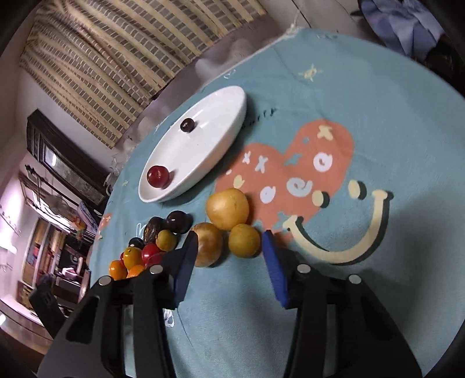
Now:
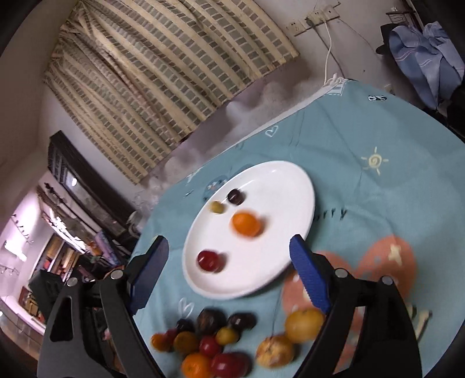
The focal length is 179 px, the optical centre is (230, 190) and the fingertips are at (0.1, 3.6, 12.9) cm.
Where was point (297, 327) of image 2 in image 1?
[216, 206]
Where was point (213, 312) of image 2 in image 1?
[156, 220]
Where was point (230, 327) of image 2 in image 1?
[168, 227]
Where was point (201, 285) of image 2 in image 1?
[149, 197]
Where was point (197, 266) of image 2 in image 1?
[148, 183]
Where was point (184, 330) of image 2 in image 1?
[133, 247]
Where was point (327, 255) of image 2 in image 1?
[255, 145]
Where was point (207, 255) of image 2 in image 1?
[154, 169]
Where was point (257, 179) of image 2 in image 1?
[207, 107]
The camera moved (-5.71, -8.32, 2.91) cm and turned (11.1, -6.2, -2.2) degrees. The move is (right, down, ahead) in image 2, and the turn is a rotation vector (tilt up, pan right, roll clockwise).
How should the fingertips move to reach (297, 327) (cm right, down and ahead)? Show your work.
In image 1: (216, 206)
Lens distortion: too large to triangulate
Depth ≈ 11.6 cm
Right of the camera ≈ 6.0 cm
Down from the camera ≈ 12.3 cm
From the fingertips = (right, down, depth) - fingertips = (6.0, 12.3, 11.6) - (0.1, 3.6, 12.9) = (5.9, 8.7, -1.3) cm
Between the fingers? no
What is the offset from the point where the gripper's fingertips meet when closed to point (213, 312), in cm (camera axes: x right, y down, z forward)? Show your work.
In image 1: (156, 220)
Lens distortion: too large to triangulate
Depth ≈ 19.8 cm
Right of the camera ≈ -2.2 cm
Down from the camera ≈ 16.4 cm
From the fingertips = (right, down, depth) - fingertips = (-2.2, 16.4, 19.8) - (0.1, 3.6, 12.9) = (-2.3, 12.8, 6.9) cm
Between the fingers? no
